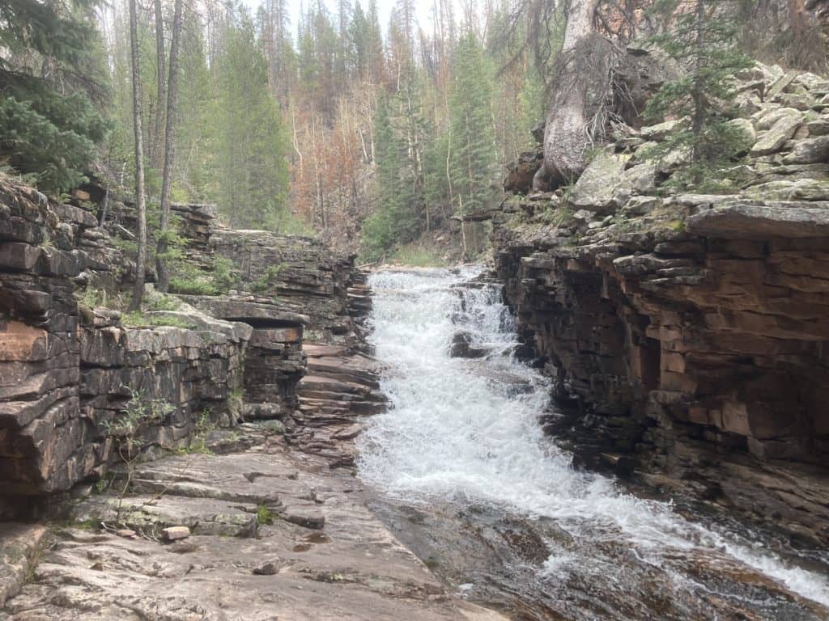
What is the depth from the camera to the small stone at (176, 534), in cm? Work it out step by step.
Opposite edges: (161, 535), (190, 531)
Actual span across the view ≈ 28.9 cm
Span in the image = √((190 − 161)² + (535 − 531)²) = 29 px
Focal length ≈ 550 px
Depth = focal length × actual span ÷ span in the image = 550 × 28.9 ÷ 29 = 548.1 cm
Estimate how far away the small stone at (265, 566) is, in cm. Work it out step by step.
Opposite edges: (252, 572), (279, 566)
Actual span across the view ≈ 26.4 cm
Span in the image = √((279 − 252)² + (572 − 566)²) = 28 px
Depth = focal length × actual span ÷ span in the image = 550 × 26.4 ÷ 28 = 518.6 cm
